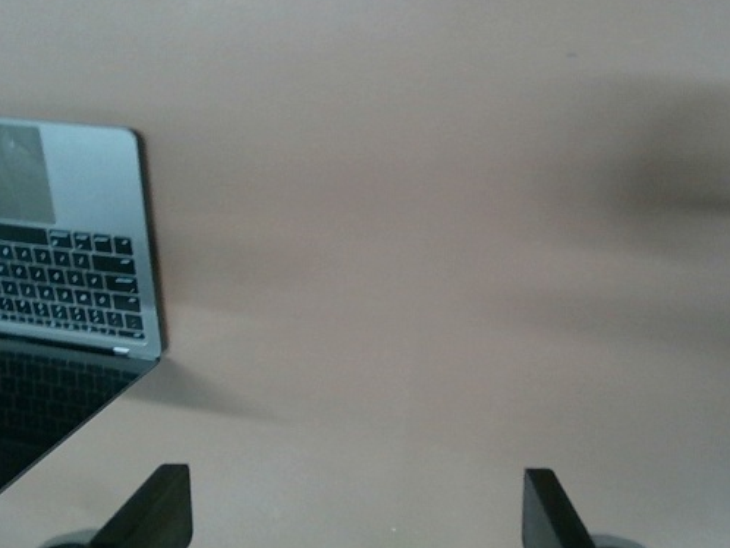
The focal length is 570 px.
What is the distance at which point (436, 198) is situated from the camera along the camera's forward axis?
437 millimetres

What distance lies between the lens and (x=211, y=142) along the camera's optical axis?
0.459 meters

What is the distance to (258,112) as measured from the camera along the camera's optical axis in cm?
44.1

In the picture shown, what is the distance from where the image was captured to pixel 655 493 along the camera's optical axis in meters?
0.492

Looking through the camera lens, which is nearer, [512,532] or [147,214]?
[147,214]

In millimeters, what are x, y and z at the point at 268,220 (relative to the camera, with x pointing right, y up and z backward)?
(-78, 44, -472)

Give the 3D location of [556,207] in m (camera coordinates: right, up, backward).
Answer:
(0.145, 0.050, -0.420)

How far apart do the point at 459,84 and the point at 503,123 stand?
43mm

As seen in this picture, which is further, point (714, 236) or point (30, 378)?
point (30, 378)

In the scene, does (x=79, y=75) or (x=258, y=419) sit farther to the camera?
(x=258, y=419)

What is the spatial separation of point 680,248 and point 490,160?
6.24 inches

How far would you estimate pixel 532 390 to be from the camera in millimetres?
479

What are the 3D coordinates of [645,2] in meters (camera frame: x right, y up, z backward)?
(0.185, 0.179, -0.360)

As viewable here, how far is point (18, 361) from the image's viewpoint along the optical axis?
0.534 m

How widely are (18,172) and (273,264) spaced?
230 millimetres

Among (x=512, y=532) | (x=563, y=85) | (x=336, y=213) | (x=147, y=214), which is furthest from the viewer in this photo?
(x=512, y=532)

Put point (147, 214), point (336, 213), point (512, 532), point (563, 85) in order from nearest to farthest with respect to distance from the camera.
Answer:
point (563, 85) → point (336, 213) → point (147, 214) → point (512, 532)

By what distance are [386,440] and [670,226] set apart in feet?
1.007

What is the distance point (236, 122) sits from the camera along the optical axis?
0.448 m

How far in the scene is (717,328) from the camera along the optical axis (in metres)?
0.427

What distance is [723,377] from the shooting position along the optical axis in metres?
0.440

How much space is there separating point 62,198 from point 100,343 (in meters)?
0.140

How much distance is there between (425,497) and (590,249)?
0.287 meters
